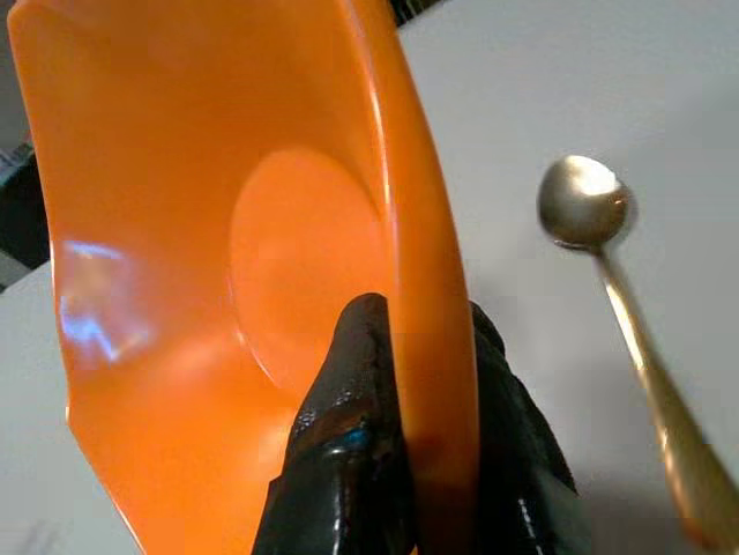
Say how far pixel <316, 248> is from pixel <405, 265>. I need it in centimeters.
8.7cm.

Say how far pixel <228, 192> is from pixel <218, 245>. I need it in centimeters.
2.3cm.

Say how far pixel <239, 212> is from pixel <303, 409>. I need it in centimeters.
11.6cm.

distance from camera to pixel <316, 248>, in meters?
0.141m.

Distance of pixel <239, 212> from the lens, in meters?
0.169m.

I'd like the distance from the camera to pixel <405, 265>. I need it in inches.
2.2in.

